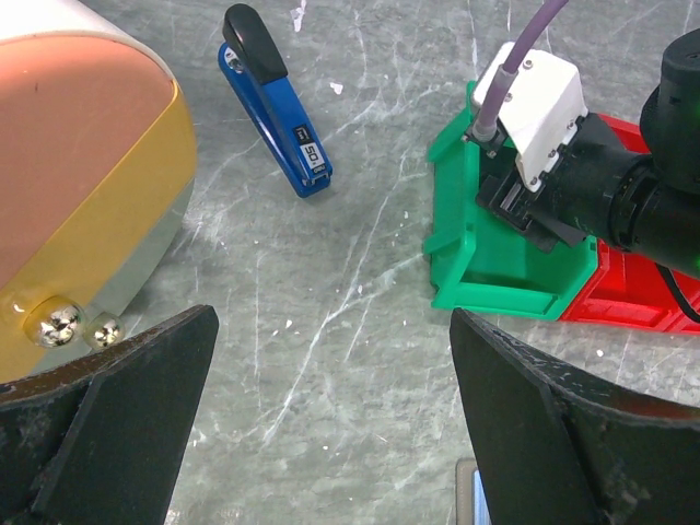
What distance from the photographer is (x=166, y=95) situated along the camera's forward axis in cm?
17.5

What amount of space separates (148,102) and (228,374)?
8.75 inches

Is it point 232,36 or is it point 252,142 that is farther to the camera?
point 252,142

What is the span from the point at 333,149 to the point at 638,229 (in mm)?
247

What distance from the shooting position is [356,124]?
39.9 cm

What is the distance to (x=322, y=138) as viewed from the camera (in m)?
0.39

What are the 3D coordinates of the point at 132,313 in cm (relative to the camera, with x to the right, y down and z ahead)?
(-16.3, 3.6, 32.1)

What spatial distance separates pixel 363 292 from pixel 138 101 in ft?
0.81

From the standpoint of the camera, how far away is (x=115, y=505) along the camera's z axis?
0.09m

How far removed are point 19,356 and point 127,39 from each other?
0.477 feet

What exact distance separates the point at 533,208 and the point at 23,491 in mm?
289

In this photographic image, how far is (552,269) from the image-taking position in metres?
0.38

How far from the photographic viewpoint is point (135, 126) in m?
0.17

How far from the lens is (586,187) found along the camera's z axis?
0.26m

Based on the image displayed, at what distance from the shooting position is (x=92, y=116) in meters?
0.14

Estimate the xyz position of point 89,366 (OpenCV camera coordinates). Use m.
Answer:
(-0.055, 0.022, 0.091)

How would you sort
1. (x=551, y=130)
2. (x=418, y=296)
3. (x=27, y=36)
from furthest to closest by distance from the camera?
1. (x=418, y=296)
2. (x=551, y=130)
3. (x=27, y=36)

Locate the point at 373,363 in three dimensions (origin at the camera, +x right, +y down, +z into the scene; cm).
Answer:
(2.1, 8.3, 36.1)

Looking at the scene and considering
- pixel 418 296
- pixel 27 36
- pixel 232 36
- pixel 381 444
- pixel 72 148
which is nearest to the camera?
pixel 27 36

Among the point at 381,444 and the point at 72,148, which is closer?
the point at 72,148

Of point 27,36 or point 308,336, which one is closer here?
point 27,36

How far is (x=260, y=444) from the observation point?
1.073ft

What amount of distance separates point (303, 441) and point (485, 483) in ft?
0.80
